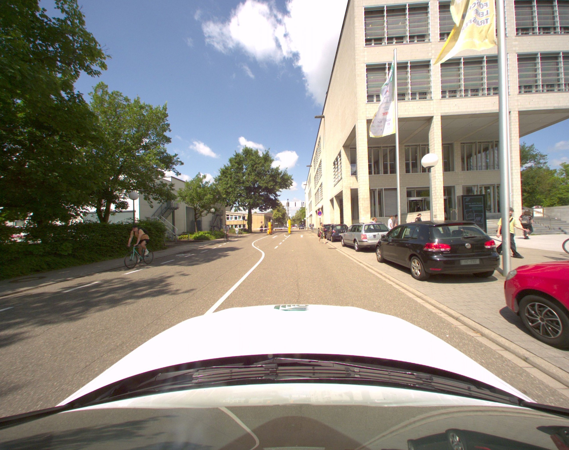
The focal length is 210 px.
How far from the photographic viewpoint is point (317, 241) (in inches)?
763

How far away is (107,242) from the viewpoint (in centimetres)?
1097

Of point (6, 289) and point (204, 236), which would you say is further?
point (204, 236)

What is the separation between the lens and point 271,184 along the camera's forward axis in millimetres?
39470

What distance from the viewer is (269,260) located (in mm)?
9118

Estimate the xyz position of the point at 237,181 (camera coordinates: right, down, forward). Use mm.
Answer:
(-10299, -8406, 42710)

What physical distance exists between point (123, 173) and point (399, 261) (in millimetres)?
17867

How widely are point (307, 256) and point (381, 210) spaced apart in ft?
47.0

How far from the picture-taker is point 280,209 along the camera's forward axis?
78.7 meters

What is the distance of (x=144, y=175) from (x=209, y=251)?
8205 mm

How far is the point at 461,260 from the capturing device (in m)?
4.83

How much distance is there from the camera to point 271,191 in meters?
44.1

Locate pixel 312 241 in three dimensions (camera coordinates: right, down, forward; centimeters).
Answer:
(218, 158, 1928)

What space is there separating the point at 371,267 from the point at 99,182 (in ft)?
40.4

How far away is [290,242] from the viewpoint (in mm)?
19061

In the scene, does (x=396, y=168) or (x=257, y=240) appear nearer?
(x=396, y=168)

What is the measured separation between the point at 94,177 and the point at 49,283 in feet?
16.4

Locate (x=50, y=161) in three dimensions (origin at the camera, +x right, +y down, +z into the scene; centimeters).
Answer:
(-888, -231, 796)

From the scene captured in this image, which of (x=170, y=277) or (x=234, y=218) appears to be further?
(x=234, y=218)

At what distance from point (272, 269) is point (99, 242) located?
9.50 meters

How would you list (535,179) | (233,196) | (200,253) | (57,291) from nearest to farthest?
(57,291), (200,253), (233,196), (535,179)

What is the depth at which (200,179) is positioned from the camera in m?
27.0

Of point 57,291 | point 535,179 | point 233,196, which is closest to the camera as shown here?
point 57,291
